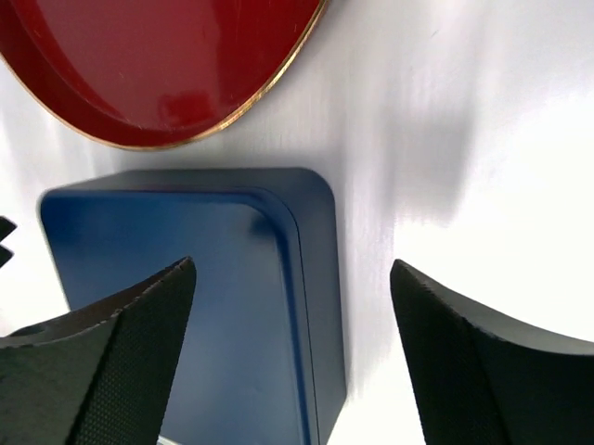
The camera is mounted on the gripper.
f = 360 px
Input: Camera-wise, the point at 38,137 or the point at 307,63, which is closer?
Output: the point at 307,63
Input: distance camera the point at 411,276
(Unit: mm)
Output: 123 millimetres
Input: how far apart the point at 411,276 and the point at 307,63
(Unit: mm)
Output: 129 millimetres
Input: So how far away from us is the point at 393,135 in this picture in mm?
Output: 186 millimetres
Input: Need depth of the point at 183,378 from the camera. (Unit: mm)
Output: 220 millimetres
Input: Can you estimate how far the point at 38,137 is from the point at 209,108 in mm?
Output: 188 millimetres
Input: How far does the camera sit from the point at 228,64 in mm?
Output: 208 millimetres
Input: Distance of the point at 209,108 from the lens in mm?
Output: 222 millimetres
